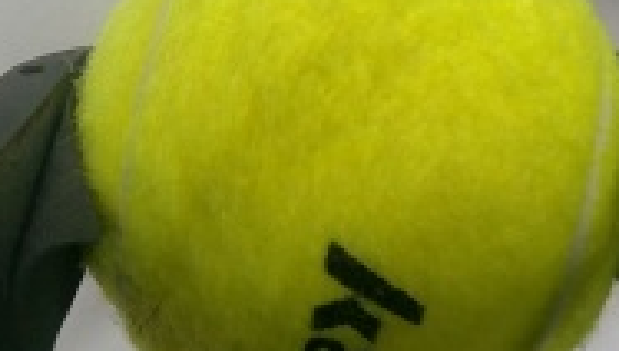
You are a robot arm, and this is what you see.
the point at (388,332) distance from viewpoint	6 cm
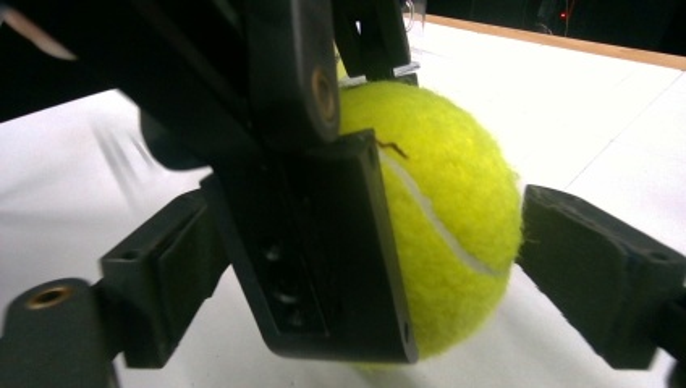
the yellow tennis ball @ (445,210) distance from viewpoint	6 cm
